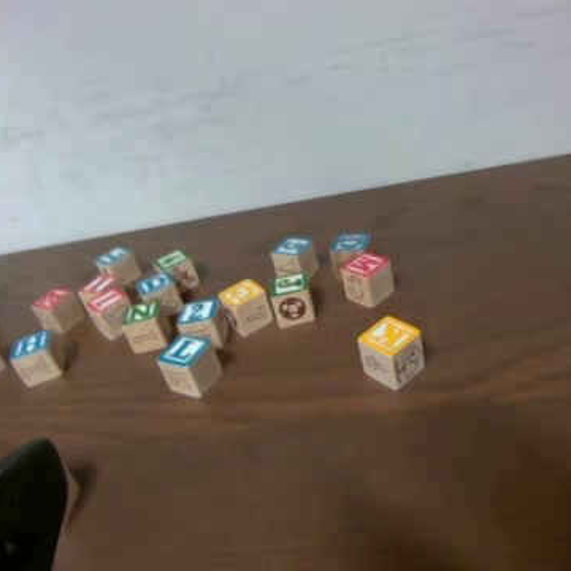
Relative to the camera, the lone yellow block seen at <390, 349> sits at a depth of 0.315 m.
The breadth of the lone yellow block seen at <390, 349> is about 0.046 m.
